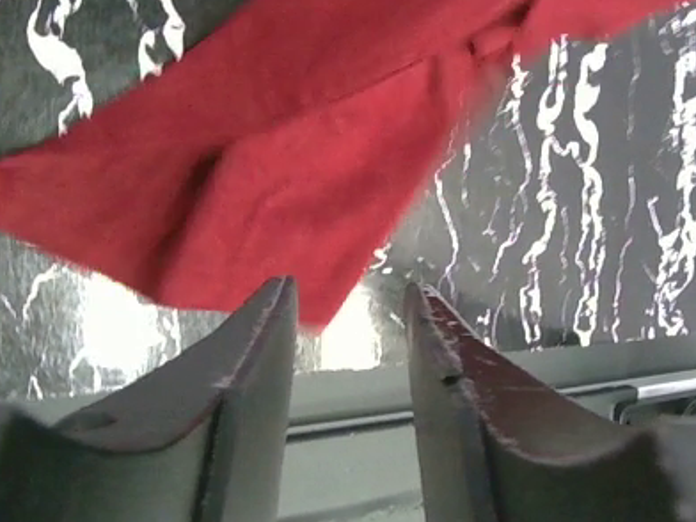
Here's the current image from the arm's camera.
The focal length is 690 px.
Tell me how much farther the gripper must advance to line up with the maroon cloth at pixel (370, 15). Measure in m. Leave out the unit.
Answer: 0.269
Relative to my fingertips, how far to the side is the maroon cloth? Measure in m. Leave out the unit. Positive means left.
Answer: -0.006
